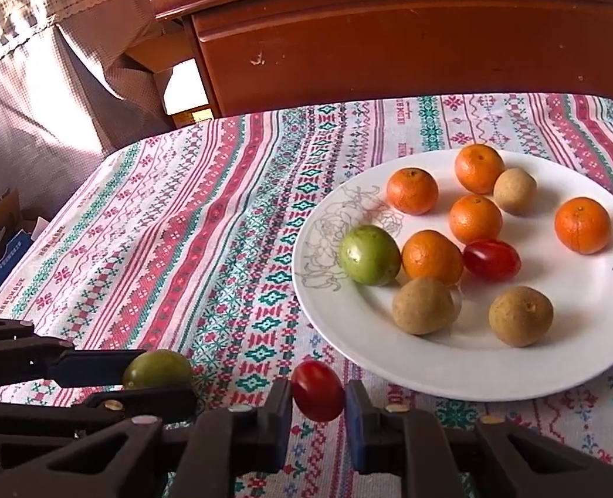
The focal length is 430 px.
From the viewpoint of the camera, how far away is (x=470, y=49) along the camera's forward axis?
35.3 centimetres

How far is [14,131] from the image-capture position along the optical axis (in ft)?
1.787

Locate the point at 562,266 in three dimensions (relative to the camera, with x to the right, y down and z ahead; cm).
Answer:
(13.7, 0.7, 20.6)

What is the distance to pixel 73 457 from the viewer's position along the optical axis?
67 mm

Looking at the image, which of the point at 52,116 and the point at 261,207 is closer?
the point at 261,207

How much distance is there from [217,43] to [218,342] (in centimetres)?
32.3

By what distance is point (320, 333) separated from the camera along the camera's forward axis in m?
0.195

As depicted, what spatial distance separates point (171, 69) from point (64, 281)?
1.281 ft

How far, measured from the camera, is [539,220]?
0.238m

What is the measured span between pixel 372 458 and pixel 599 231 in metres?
0.184

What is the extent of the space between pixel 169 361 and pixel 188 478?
0.137 meters

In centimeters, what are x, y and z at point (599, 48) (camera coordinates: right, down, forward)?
(27.1, -19.6, 31.0)

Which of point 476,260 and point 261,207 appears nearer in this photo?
point 476,260

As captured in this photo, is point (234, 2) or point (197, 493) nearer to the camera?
point (197, 493)

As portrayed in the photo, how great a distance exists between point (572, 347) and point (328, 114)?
308mm

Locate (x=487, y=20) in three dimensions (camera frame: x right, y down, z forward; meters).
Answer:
(0.160, -0.209, 0.331)

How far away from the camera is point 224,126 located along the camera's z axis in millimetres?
426

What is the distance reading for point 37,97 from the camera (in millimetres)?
526

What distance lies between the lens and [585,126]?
32.0cm

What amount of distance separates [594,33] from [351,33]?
232mm

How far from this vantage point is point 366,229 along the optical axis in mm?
219

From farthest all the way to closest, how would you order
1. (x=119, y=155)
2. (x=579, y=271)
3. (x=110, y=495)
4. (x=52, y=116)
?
(x=52, y=116) > (x=119, y=155) > (x=579, y=271) > (x=110, y=495)

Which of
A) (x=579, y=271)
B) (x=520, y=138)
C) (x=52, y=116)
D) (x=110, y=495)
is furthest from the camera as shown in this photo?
(x=52, y=116)
